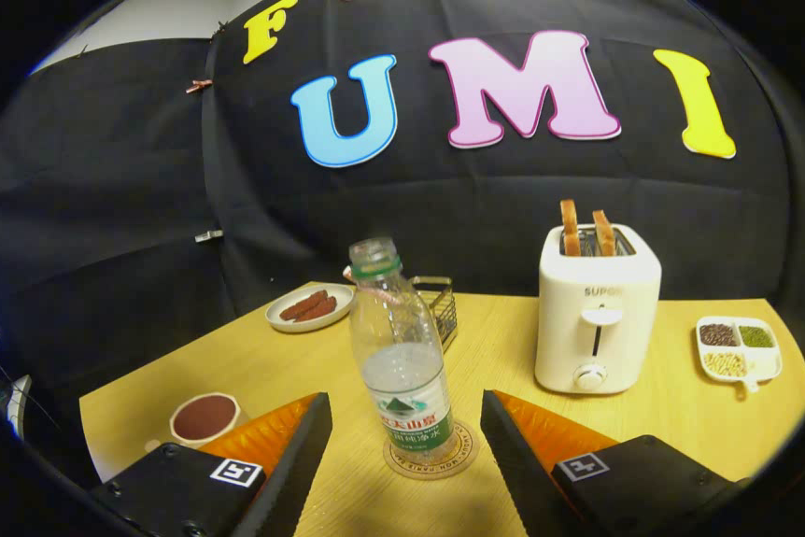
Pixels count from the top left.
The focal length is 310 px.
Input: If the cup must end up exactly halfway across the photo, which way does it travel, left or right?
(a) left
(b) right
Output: (b)
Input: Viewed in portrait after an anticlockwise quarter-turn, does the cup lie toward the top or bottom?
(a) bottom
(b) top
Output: (a)
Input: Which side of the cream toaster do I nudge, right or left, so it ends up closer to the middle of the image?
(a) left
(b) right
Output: (b)
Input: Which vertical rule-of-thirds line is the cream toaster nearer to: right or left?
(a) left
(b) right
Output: (b)
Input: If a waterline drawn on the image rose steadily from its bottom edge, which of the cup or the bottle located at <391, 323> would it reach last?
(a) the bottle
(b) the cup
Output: (a)
